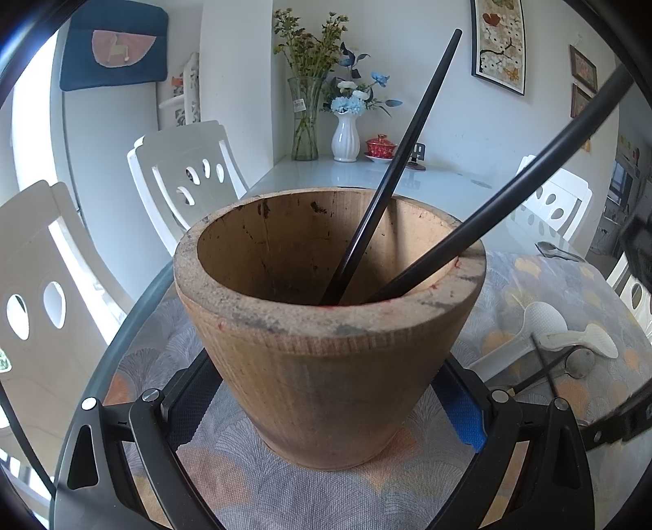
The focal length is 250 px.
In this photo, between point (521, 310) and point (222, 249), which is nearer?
point (222, 249)

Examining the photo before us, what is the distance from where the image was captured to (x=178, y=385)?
7.2 centimetres

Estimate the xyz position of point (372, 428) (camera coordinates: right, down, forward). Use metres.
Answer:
(0.015, 0.048, 0.066)

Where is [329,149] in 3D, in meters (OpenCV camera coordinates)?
(0.024, -0.423, 0.784)

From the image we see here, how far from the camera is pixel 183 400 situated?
6.8cm

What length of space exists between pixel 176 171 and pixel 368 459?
1.675ft

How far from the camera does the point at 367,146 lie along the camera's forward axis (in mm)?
769

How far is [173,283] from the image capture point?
0.736 ft

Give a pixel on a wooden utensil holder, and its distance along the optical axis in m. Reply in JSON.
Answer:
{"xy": [326, 367], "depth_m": 0.039}

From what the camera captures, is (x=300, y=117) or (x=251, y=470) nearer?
(x=251, y=470)

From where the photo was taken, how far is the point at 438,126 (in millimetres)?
730

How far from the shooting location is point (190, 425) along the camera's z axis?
69mm

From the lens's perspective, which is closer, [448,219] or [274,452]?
[448,219]

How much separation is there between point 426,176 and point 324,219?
0.682 metres

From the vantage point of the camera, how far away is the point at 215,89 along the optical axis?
21.70 inches

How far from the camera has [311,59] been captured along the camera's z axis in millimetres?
582

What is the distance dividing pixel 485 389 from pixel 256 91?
78.5 centimetres

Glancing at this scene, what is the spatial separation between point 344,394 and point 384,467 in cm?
10.7
